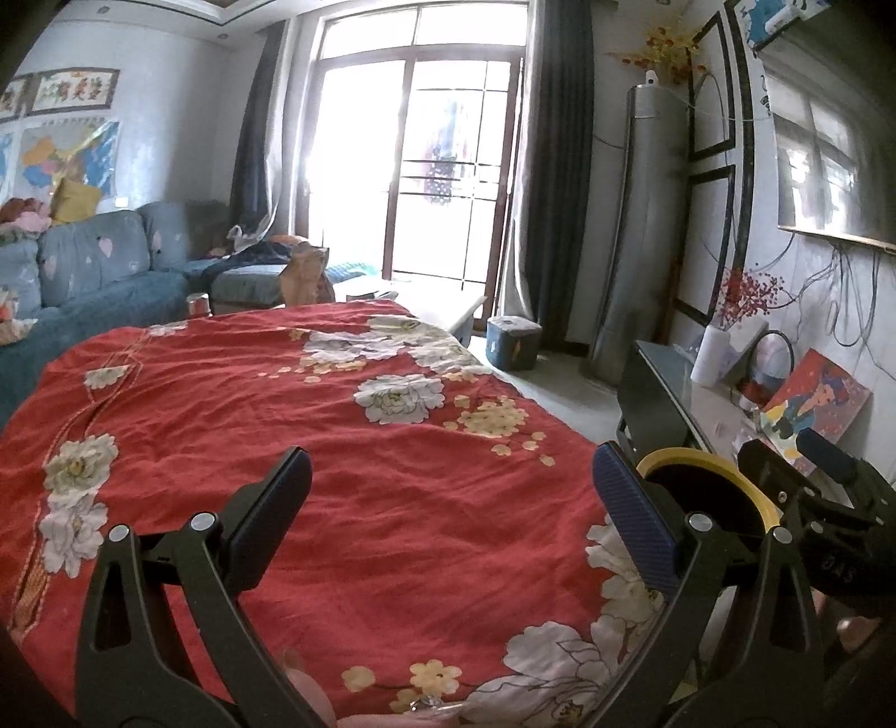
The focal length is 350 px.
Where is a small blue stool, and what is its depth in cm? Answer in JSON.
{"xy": [511, 337], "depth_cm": 189.1}
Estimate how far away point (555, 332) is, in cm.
219.9
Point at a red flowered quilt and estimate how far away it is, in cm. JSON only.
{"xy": [452, 559], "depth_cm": 22.3}
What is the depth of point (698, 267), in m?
1.445
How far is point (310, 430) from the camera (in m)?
0.347
